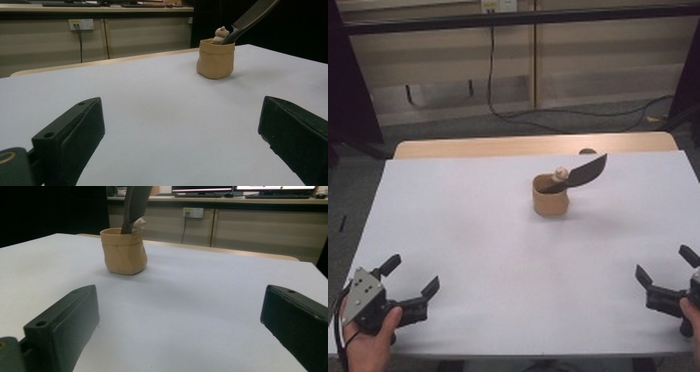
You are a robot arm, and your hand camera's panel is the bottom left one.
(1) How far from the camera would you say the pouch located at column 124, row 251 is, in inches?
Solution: I'd say 11.8 in.
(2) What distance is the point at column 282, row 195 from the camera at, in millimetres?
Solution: Maybe 1355 mm.
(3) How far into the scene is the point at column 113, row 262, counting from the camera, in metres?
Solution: 0.314 m, roughly.
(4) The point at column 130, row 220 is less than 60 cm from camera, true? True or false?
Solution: true
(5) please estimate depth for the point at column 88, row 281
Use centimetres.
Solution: Close to 30.7 cm.
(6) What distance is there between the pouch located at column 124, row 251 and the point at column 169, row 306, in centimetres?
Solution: Around 13.4 cm.
